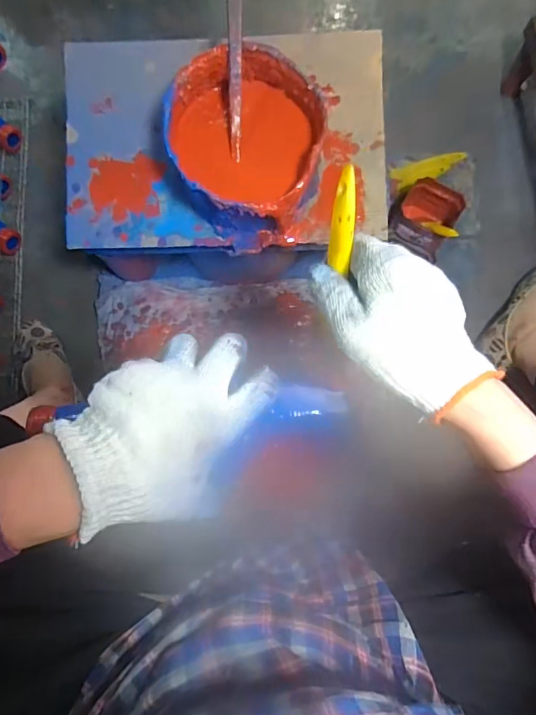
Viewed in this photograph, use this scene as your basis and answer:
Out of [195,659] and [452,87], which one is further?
[452,87]

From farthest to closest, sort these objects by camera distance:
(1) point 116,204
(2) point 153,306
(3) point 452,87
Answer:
(3) point 452,87, (2) point 153,306, (1) point 116,204

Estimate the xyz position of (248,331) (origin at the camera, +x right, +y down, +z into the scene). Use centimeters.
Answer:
(-3.2, -4.3, 75.5)

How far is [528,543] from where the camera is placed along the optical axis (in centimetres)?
26.1

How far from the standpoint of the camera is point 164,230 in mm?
535

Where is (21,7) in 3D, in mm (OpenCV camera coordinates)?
(-460, -653, 848)

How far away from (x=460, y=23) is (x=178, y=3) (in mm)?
537

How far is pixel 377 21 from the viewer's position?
860 mm

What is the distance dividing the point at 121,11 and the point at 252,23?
0.833 ft

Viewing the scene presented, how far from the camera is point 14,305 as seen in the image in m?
0.756

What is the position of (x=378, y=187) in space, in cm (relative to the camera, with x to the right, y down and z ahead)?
(12.9, -19.8, 52.8)

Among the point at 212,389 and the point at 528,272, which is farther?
the point at 528,272

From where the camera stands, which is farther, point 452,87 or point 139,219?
point 452,87

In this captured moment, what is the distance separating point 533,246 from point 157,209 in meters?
0.634

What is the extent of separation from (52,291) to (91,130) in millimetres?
324

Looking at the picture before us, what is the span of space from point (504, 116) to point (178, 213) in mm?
644

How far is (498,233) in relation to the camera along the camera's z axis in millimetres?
786

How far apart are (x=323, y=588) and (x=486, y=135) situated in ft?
2.596

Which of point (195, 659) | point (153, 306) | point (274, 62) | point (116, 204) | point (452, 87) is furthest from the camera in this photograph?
point (452, 87)

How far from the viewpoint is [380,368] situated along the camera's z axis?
0.276 meters

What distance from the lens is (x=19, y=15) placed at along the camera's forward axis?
0.850 m

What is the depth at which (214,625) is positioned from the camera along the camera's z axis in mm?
325

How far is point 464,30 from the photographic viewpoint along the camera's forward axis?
858 millimetres
